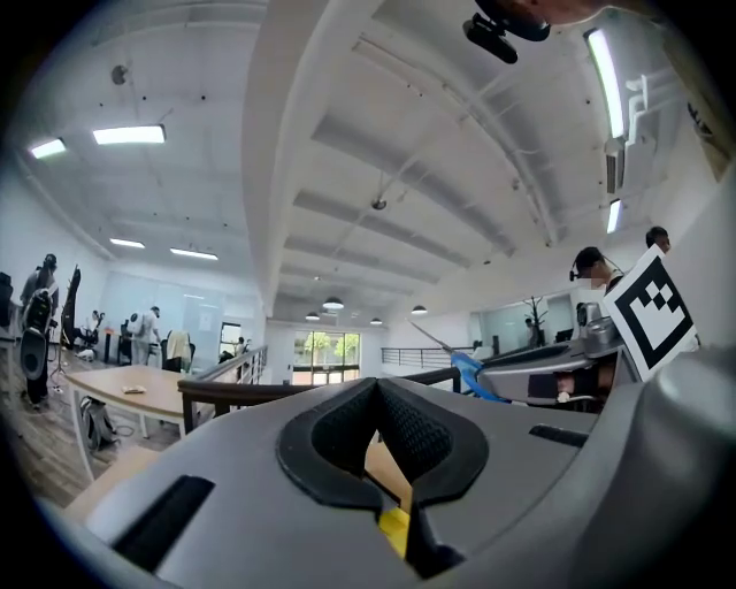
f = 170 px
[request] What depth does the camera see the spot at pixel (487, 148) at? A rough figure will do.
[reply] Measured from the camera, the spot at pixel (487, 148) is 1.7 m away.
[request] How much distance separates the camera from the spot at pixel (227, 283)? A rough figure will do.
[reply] The picture puts the spot at pixel (227, 283) at a depth of 4.1 m.
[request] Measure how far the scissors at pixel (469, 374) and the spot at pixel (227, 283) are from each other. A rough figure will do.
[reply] The straight-line distance between the scissors at pixel (469, 374) and the spot at pixel (227, 283) is 5.7 m.
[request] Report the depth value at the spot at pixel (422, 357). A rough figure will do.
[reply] In camera coordinates, the spot at pixel (422, 357) has a depth of 5.8 m.
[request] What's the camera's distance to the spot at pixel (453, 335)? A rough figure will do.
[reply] The depth at the spot at pixel (453, 335) is 5.5 m.
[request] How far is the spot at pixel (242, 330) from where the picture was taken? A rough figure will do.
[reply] Looking through the camera, the spot at pixel (242, 330) is about 4.4 m away.
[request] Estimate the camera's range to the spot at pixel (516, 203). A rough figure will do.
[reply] Along the camera's viewing axis, the spot at pixel (516, 203) is 2.5 m out.
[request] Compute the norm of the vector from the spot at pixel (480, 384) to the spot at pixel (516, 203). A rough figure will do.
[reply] The vector from the spot at pixel (480, 384) to the spot at pixel (516, 203) has a length of 4.1 m.
